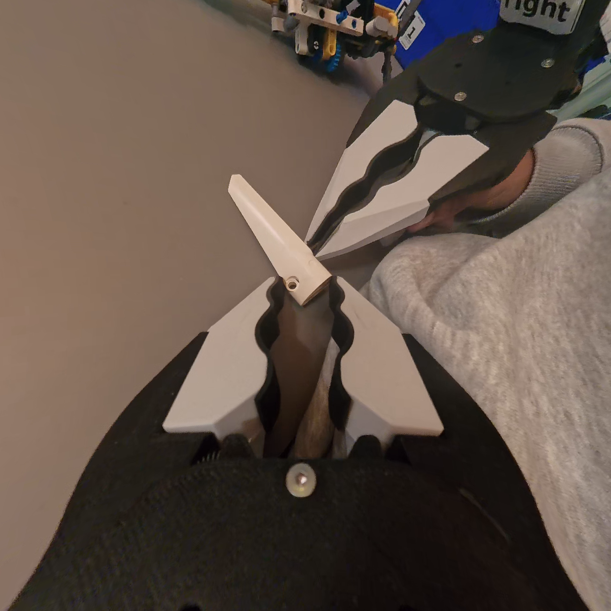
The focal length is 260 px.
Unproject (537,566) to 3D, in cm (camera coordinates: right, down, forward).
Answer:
(3.9, 4.4, 4.3)

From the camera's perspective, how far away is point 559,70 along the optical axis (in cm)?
12.8

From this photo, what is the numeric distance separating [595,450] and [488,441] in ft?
0.159

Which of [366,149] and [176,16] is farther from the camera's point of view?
[176,16]

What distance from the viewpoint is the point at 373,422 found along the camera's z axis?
0.216 feet

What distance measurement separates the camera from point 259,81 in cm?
19.8

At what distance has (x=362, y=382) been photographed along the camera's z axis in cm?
7.5

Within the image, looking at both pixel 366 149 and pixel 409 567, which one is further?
pixel 366 149

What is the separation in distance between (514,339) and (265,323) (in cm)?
9.7

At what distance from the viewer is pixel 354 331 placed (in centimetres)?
9.4

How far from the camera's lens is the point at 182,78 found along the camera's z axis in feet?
0.527

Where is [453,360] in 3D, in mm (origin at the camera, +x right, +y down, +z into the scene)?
(57, 21, 99)

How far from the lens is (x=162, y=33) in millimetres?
161

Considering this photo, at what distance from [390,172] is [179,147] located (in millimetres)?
131

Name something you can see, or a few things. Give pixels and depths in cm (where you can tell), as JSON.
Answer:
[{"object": "grey sleeve", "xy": [495, 330], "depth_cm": 10.1}, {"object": "partly built lego model", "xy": [330, 36], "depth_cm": 21.8}, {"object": "blue box", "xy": [456, 30]}, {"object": "long white tapered lego blade", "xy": [274, 231], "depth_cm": 14.8}]

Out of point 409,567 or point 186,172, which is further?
point 186,172

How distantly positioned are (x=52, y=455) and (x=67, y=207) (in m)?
0.098

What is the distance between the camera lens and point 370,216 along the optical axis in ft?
0.446
